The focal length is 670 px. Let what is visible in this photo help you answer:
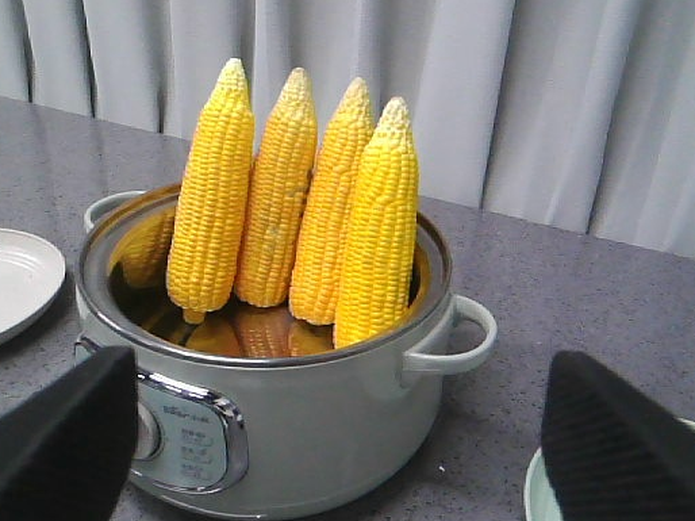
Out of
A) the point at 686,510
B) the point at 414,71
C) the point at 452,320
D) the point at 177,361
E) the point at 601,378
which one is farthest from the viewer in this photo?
the point at 414,71

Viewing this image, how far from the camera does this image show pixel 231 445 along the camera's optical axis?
35.5cm

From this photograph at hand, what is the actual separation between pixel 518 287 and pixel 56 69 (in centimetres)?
74.1

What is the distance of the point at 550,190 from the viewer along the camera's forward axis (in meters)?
0.765

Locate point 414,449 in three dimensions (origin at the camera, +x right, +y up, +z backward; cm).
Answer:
(4.3, -12.1, -43.3)

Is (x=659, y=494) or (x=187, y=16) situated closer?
(x=659, y=494)

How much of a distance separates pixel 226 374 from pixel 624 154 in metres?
0.553

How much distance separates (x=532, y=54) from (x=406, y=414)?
0.469 m

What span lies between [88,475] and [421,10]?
71.5cm

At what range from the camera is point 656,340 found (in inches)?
23.53

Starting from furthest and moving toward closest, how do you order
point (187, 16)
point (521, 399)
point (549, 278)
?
point (187, 16), point (549, 278), point (521, 399)

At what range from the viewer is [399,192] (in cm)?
43.4

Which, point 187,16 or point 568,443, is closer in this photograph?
point 568,443

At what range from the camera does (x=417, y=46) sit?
757 millimetres

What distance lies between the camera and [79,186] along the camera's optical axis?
0.798 metres

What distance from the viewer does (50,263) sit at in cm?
62.4

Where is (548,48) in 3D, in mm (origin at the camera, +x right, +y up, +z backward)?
(212, 225, -699)

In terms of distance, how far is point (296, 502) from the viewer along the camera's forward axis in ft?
1.257

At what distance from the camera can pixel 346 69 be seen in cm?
80.5

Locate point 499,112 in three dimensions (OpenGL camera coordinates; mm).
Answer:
(172, 167, -749)

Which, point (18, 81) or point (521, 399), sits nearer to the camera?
point (521, 399)

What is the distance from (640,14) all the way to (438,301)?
0.427 metres

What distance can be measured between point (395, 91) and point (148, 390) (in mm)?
541
